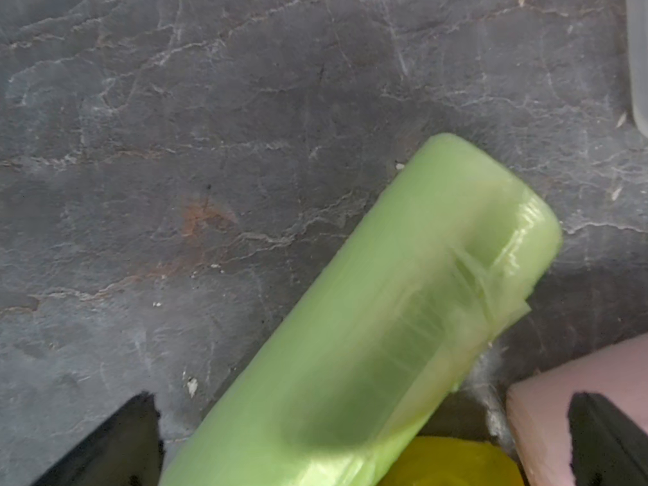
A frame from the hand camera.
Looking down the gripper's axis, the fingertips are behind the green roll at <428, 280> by three centimetres.
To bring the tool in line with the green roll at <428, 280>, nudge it right.
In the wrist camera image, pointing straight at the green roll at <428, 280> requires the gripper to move up.
